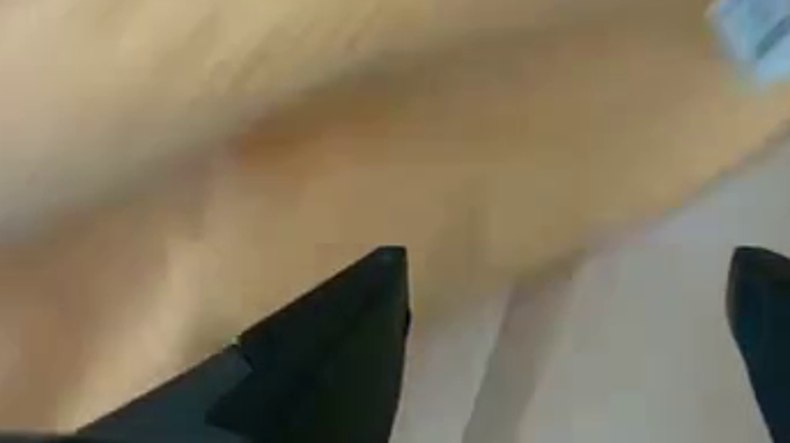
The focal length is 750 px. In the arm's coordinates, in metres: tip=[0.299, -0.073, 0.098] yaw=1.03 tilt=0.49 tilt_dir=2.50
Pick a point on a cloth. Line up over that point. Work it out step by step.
Cloth: at (205, 37)
Going straight down, the gripper lands at: (522, 268)
Gap right in the image ≈ -0.077 m
Gap up in the image ≈ 0.054 m
Image right, in the arm's axes = (cos(yaw), sin(yaw)) = (cos(1.03), sin(1.03)) = (0.515, 0.857)
Image up, in the arm's axes = (-sin(yaw), cos(yaw)) = (-0.857, 0.515)
Move = gap right × image right + gap up × image up = -0.077 × (0.515, 0.857) + 0.054 × (-0.857, 0.515) = (-0.086, -0.038) m
New position = tip + move = (0.299, -0.073) + (-0.086, -0.038) = (0.213, -0.111) m
Distance to move = √((-0.086)² + (-0.038)²) = 0.094 m
Lined up before moving (within 0.02 m)? 0.094 ≥ 0.02, so no
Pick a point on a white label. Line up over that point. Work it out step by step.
White label: at (765, 28)
Going straight down, the gripper lands at: (522, 268)
Gap right in the image ≈ 0.071 m
Gap up in the image ≈ 0.070 m
Image right, in the arm's axes = (cos(yaw), sin(yaw)) = (cos(1.03), sin(1.03)) = (0.515, 0.857)
Image up, in the arm's axes = (-sin(yaw), cos(yaw)) = (-0.857, 0.515)
Move = gap right × image right + gap up × image up = 0.071 × (0.515, 0.857) + 0.070 × (-0.857, 0.515) = (-0.023, 0.097) m
New position = tip + move = (0.299, -0.073) + (-0.023, 0.097) = (0.276, 0.024) m
Distance to move = √((-0.023)² + 0.097²) = 0.100 m
Lined up before moving (within 0.02 m)? 0.100 ≥ 0.02, so no
